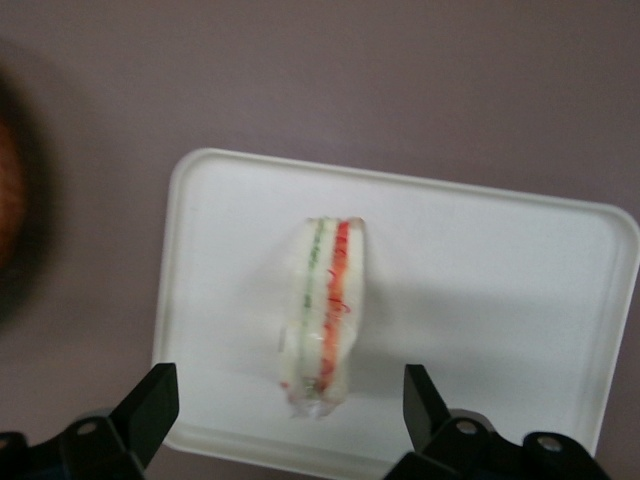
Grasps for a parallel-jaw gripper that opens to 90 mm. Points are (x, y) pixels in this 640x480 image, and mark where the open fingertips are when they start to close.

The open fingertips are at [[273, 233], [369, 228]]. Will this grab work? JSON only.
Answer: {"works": false, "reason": "slips"}

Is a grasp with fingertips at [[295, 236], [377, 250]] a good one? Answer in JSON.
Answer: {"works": false, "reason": "slips"}

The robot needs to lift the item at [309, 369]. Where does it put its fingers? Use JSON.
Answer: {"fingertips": [[262, 336], [377, 332]]}

